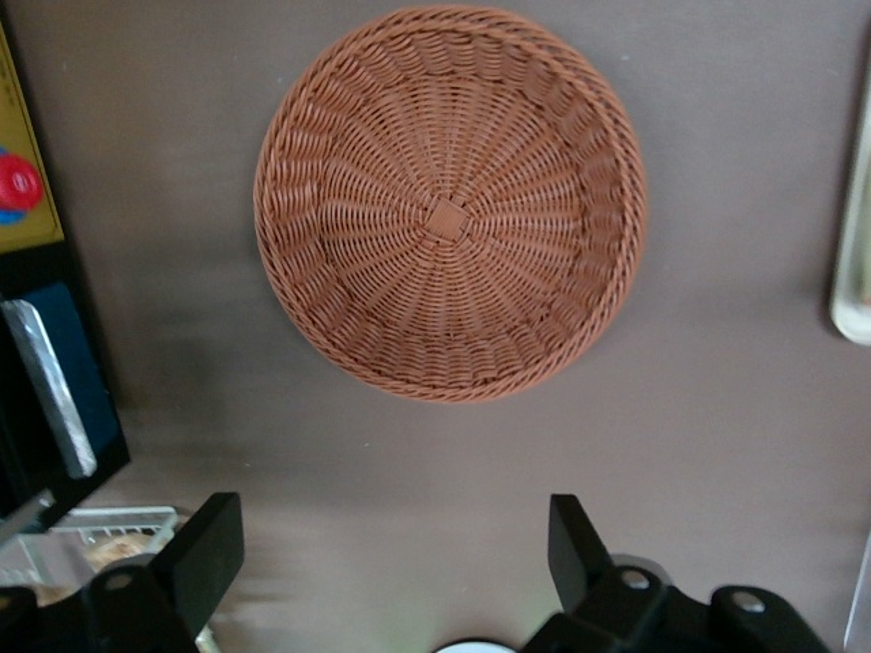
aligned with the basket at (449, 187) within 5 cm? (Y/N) N
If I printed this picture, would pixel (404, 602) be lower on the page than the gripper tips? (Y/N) Y
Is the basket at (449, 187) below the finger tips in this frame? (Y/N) N
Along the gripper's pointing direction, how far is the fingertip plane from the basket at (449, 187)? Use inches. 11.4
